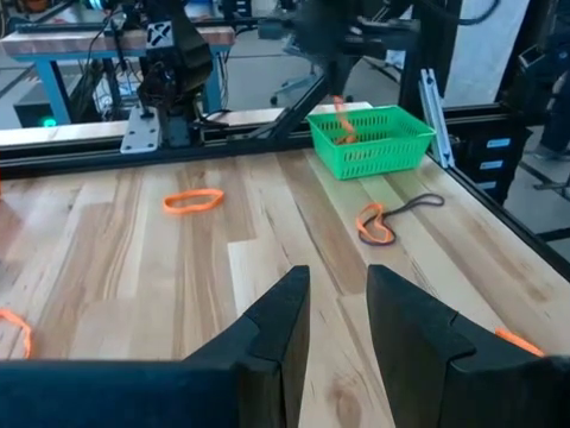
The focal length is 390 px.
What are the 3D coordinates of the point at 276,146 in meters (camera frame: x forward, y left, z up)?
(0.592, 0.013, 0.103)

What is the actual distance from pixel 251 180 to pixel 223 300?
0.21 meters

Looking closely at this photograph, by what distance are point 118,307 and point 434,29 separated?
53.7 centimetres

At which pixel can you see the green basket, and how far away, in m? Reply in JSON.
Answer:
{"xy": [340, 119], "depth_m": 0.576}

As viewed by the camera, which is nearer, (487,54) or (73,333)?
(73,333)

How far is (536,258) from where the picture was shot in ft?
1.25

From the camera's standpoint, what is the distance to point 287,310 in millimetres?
75

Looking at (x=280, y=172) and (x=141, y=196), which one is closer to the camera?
(x=141, y=196)

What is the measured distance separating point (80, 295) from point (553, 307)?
1.410 feet

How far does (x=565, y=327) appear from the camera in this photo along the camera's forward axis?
12.23 inches

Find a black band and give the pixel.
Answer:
(382, 220)

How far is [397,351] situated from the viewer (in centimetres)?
7.9

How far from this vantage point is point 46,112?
181.5cm

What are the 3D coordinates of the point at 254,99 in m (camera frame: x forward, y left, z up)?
(3.029, 0.233, 0.895)

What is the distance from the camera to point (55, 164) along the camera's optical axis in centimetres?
54.5

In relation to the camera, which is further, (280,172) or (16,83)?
(16,83)

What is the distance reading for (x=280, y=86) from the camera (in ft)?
10.75

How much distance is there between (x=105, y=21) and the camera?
4.699 ft

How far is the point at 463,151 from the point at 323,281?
433mm
